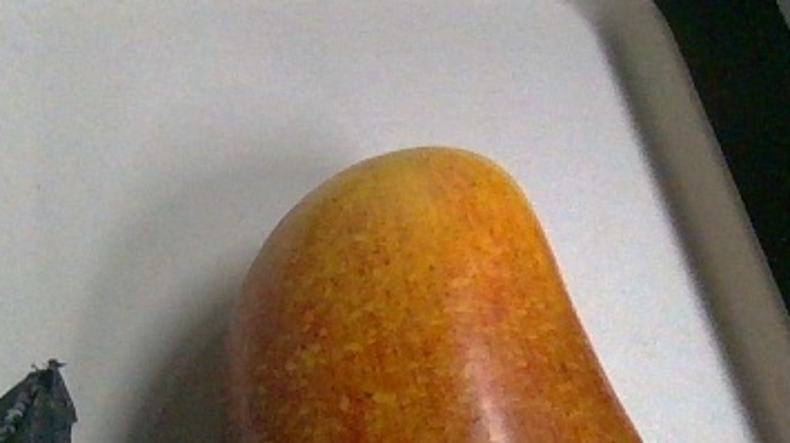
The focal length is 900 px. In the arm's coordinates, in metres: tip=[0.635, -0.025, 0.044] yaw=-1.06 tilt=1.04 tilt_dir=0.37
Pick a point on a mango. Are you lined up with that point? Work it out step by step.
Mango: at (455, 430)
Where the gripper would land if lowered straight down: (425, 412)
Gap right in the picture ≈ 0.003 m
Gap up in the picture ≈ -0.001 m
Picture right, in the arm's axes = (cos(yaw), sin(yaw)) = (cos(-1.06), sin(-1.06)) = (0.489, -0.872)
Picture up, in the arm's axes = (-sin(yaw), cos(yaw)) = (0.872, 0.489)
Move = gap right × picture right + gap up × picture up = 0.003 × (0.489, -0.872) + (-0.001) × (0.872, 0.489) = (0.001, -0.003) m
New position = tip + move = (0.635, -0.025) + (0.001, -0.003) = (0.636, -0.028) m
Length of the move = √(0.001² + (-0.003)²) = 0.003 m
Lined up (within 0.02 m)? 0.003 < 0.02, so yes
